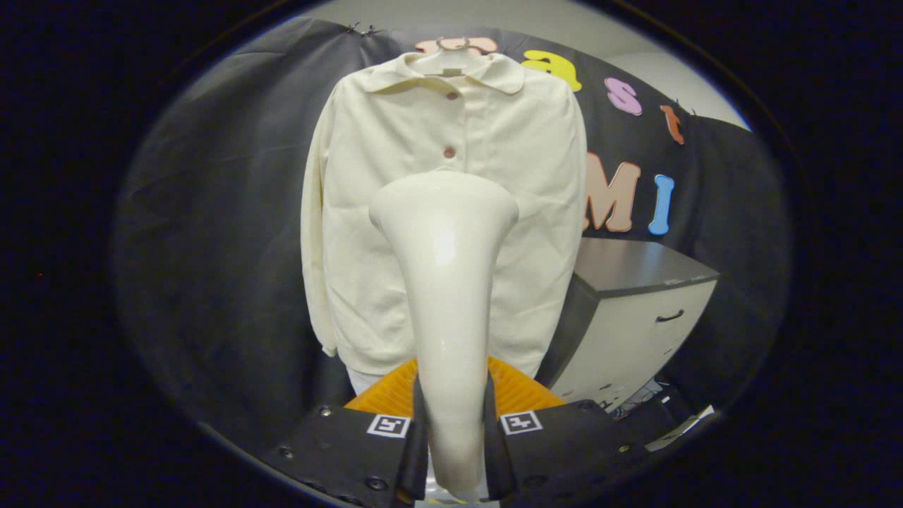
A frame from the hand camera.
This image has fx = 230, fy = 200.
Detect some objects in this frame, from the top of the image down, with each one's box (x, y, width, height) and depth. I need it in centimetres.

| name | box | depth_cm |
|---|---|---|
| cream button shirt | [301, 53, 286, 323] | 24.1 |
| black and white cabinet | [536, 238, 183, 175] | 29.2 |

